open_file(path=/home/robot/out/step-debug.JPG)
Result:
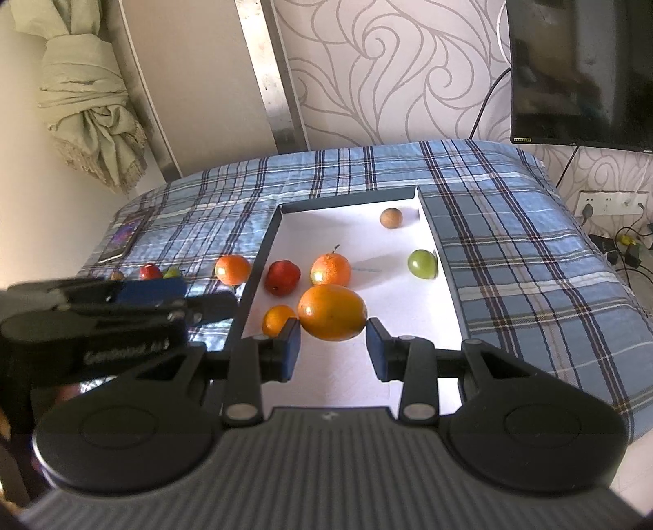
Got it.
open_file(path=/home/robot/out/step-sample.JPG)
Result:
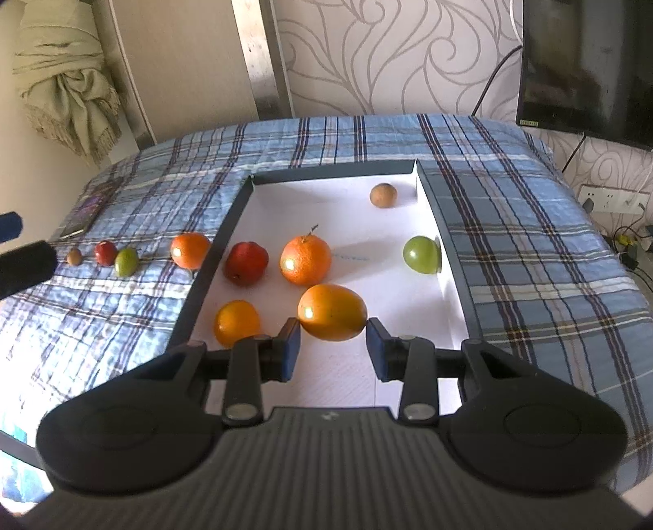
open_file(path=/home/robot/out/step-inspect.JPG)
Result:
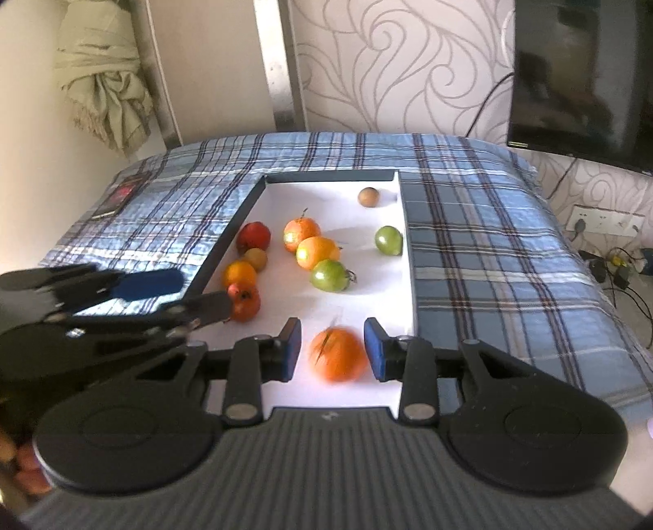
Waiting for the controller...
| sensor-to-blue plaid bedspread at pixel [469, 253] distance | 28.7 cm |
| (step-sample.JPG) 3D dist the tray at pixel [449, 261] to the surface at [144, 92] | 69.6 cm |
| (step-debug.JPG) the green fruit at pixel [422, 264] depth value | 26.9 cm |
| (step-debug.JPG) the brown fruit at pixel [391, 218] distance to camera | 34.2 cm |
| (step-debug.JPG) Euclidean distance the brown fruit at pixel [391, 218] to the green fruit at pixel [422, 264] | 9.1 cm |
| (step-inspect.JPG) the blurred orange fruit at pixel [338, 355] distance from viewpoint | 17.9 cm |
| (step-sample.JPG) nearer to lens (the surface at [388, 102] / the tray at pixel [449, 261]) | the tray at pixel [449, 261] |
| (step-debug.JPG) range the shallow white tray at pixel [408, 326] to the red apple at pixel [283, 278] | 12.4 cm |
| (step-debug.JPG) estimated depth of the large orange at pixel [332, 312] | 14.1 cm |
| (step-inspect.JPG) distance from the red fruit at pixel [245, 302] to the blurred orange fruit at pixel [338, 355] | 9.0 cm |
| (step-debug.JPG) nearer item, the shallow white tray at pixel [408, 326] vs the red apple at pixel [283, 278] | the shallow white tray |
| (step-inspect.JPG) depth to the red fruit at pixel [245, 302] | 22.9 cm |
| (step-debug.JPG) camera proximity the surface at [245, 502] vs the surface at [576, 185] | the surface at [245, 502] |
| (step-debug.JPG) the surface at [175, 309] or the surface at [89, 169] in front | the surface at [175, 309] |
